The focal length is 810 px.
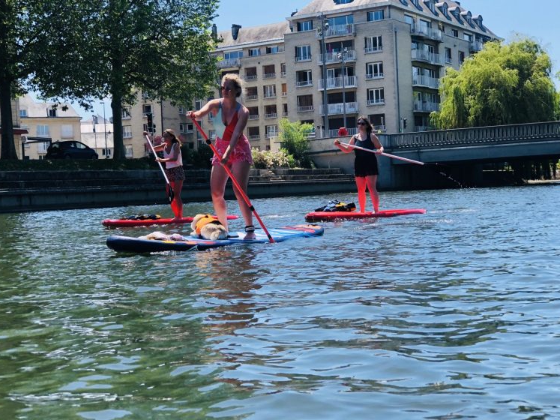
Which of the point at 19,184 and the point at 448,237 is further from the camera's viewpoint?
the point at 19,184

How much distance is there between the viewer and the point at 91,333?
5.82 metres

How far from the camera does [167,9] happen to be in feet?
152

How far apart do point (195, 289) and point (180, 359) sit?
2781 mm

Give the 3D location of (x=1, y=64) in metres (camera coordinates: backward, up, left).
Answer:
(-38.15, 6.81, 13.06)

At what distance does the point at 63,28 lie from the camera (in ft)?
131

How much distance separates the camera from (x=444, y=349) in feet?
16.1

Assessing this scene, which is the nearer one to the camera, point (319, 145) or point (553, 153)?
point (553, 153)

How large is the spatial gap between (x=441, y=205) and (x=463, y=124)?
127ft

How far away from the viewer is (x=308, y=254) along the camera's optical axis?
412 inches

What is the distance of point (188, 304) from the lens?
6835 millimetres

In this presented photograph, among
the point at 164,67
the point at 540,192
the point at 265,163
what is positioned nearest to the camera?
the point at 540,192

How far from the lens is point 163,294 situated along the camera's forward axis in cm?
747

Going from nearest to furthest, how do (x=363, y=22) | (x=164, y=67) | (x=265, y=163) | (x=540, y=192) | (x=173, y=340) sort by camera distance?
(x=173, y=340) < (x=540, y=192) < (x=164, y=67) < (x=265, y=163) < (x=363, y=22)

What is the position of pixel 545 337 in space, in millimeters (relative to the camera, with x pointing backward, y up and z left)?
(-5141, -811, -1684)

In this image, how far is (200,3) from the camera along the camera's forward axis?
156ft

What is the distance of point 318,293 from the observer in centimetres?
714

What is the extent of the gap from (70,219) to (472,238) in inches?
599

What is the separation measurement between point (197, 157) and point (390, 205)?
26620 millimetres

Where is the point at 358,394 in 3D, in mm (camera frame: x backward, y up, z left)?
(-4077, -929, -396)

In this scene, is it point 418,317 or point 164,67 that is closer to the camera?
point 418,317

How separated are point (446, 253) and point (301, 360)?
566cm

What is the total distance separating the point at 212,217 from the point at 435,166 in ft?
176
